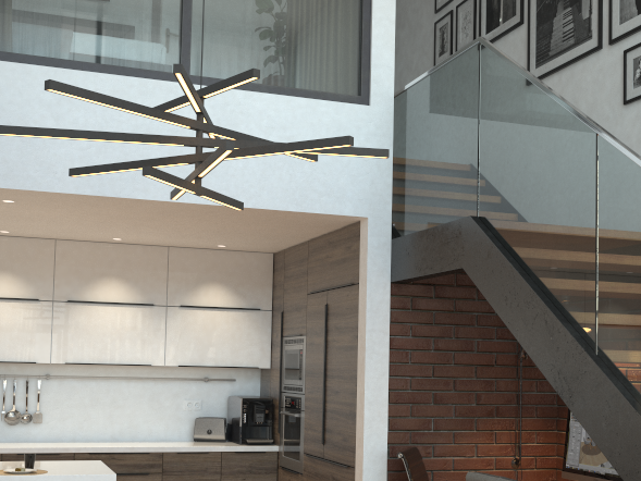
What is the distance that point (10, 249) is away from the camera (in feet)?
23.9

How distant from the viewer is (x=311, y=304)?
6.92 meters

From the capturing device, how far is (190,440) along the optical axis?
7846 millimetres

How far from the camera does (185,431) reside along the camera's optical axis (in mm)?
7839

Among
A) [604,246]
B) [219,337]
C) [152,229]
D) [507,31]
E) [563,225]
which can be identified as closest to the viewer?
[604,246]

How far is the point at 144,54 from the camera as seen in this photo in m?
5.69

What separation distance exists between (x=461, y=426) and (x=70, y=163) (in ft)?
9.35

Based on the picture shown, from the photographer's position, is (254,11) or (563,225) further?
(254,11)

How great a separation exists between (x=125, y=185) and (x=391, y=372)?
195 centimetres

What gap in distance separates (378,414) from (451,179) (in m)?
1.53

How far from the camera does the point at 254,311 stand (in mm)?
7819

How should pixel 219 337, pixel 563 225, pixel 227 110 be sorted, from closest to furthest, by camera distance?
pixel 563 225, pixel 227 110, pixel 219 337

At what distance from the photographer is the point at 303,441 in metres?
6.91

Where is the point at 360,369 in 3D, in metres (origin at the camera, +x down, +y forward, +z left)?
(0.80, 5.93, -0.25)

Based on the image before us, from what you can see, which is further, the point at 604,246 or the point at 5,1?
the point at 5,1

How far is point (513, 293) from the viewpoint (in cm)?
455

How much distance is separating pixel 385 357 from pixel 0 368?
3.26 m

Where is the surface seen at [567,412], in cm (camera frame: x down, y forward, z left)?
(111, 614, -159)

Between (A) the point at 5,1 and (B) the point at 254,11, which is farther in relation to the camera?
(B) the point at 254,11

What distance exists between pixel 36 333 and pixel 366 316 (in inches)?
109

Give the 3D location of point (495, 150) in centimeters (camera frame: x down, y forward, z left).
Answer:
(-45, 492, -89)

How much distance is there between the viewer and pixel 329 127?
19.6ft

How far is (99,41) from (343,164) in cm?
159
